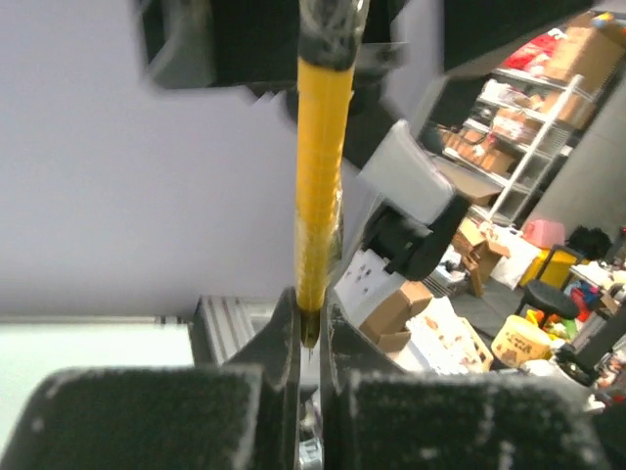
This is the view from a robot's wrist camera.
(1) Checking: how far is pixel x=449, y=185 from my camera right now? [centimeters]
Solution: Roughly 42.5 cm from the viewpoint.
(2) Is it the case that pixel x=554, y=310 is closer to the camera than pixel x=573, y=28?
Solution: yep
(3) Okay, pixel x=514, y=81 versus pixel x=371, y=99: which one's closer to the camera?
Solution: That's pixel x=371, y=99.
(4) How far into the scene is pixel x=321, y=341, counting from the camera? [centimeters]
Solution: Close to 8.9 cm.
(5) distance from camera to pixel x=264, y=302? [centimeters]
Solution: Estimated at 86.4 cm.
(6) Estimate the true distance between pixel x=449, y=185 and pixel x=514, y=81. [centimeters]
Solution: Somewhere around 382.1 cm.
